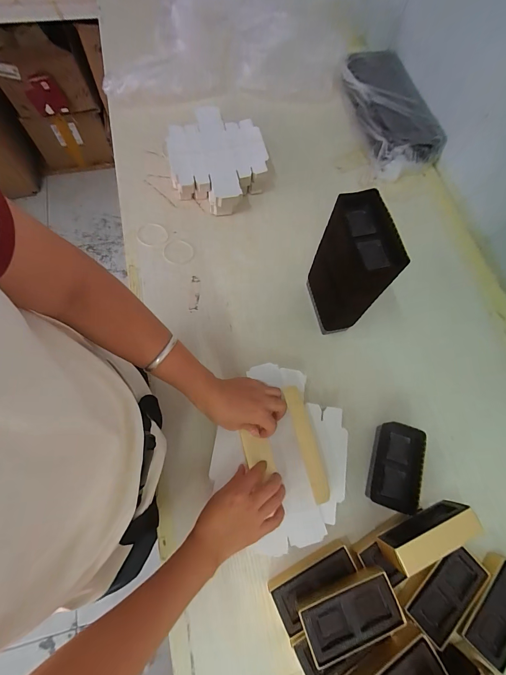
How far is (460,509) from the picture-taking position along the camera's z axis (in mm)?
382

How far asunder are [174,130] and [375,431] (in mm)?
724

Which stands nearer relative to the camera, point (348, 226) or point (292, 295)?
point (348, 226)

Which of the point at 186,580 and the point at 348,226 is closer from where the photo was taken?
the point at 186,580

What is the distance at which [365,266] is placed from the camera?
0.365 m

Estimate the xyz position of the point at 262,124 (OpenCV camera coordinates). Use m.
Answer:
(0.024, -0.568, 0.809)

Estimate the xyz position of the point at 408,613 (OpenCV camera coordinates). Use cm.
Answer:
(19.7, 34.9, 38.5)

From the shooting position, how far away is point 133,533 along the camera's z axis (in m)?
0.338

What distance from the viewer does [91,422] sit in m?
0.249

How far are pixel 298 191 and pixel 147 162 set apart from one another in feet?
1.106

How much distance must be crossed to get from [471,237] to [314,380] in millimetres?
452

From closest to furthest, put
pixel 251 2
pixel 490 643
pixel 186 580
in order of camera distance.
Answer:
pixel 186 580 → pixel 490 643 → pixel 251 2

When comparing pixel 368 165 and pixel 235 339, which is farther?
pixel 368 165

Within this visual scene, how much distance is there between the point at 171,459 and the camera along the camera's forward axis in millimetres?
449

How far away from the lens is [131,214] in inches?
24.12

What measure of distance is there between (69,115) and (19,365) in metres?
1.640

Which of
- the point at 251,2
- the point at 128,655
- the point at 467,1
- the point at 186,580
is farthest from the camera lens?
the point at 467,1

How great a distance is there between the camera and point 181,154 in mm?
658

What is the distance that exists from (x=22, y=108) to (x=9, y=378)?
1.648 meters

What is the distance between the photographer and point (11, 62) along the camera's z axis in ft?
3.662

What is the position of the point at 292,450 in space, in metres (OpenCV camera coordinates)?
(0.058, 0.167, 0.449)

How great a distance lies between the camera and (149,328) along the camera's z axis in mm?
331

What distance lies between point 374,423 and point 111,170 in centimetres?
172.2
